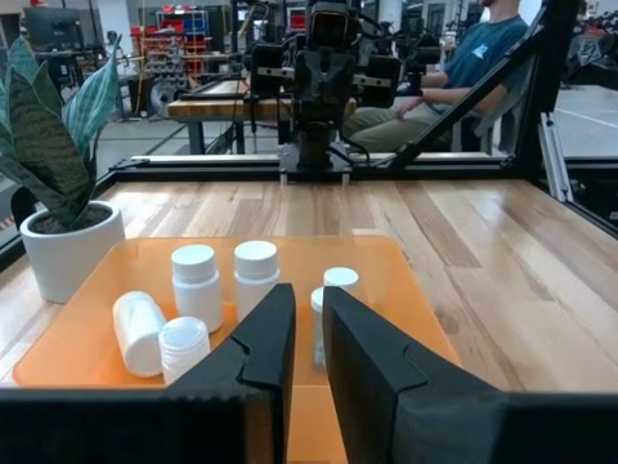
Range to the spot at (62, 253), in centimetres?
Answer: The depth is 37.5 cm.
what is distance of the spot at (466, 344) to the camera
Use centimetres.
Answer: Roughly 35.5 cm.
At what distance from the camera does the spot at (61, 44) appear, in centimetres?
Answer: Around 393.6 cm.
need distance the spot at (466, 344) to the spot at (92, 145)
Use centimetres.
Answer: Roughly 38.6 cm in a straight line.
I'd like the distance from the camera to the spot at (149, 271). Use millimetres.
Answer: Its depth is about 384 mm.
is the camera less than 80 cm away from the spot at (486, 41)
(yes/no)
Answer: No.
